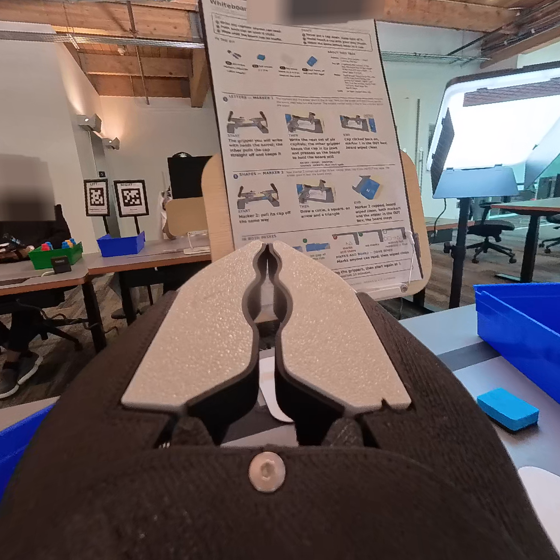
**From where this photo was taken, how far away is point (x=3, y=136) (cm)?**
339.9

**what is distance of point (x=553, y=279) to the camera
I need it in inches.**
123.9

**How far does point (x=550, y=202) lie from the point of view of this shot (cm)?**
314.8

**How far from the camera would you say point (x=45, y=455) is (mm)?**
55

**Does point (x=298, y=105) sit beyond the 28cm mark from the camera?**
yes

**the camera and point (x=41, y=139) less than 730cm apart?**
yes

